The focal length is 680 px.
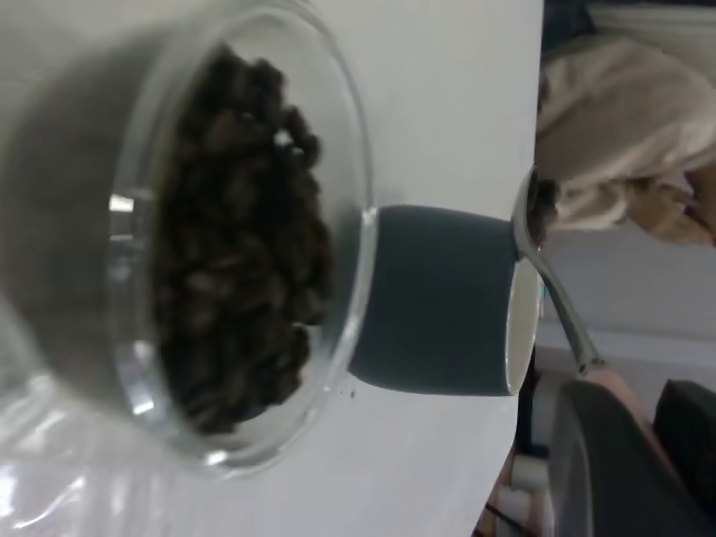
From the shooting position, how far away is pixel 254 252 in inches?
4.94

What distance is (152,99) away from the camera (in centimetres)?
10.1

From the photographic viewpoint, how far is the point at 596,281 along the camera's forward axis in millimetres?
1643

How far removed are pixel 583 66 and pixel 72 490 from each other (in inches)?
37.91

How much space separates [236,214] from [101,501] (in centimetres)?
12.9

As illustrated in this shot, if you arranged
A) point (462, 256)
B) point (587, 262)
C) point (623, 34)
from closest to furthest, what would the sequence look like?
1. point (462, 256)
2. point (623, 34)
3. point (587, 262)

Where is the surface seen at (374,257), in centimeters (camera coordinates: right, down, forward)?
(0.4, -0.9, 31.2)

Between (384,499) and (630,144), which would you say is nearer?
(384,499)

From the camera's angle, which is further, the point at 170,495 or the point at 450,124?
the point at 450,124

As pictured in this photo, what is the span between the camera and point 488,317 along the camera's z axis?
286mm

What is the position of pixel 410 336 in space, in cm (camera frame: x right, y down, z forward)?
(1.9, 2.6, 30.0)

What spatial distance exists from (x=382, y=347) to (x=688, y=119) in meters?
0.883

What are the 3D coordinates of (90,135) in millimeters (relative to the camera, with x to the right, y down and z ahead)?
(-42, -22, 106)

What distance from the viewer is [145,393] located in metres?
0.104

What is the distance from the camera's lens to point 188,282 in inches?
4.29

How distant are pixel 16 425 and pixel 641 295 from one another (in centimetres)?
161.4

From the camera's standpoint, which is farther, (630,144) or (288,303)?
(630,144)

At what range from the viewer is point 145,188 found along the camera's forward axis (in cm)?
10.0

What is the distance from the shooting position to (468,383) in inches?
11.86

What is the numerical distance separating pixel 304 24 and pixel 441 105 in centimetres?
19.2

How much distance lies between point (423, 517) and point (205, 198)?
1.518 ft

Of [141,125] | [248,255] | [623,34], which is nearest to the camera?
[141,125]

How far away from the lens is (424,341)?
29.8cm
